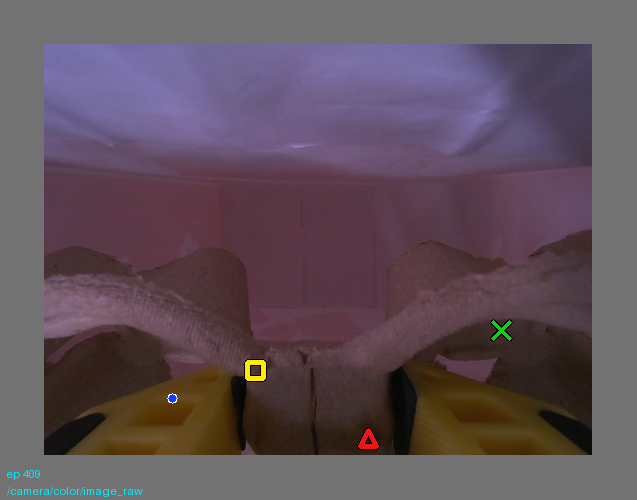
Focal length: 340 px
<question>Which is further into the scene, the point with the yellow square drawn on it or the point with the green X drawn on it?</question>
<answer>I'd go with the point with the green X drawn on it.</answer>
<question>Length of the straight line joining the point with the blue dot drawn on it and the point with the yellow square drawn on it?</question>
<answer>Just about 0.018 m.</answer>
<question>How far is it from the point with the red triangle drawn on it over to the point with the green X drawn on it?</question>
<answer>That's roughly 0.048 m.</answer>
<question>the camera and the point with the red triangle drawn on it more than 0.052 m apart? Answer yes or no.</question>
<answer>yes</answer>
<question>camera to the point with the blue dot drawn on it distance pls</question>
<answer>I'd estimate 0.070 m.</answer>
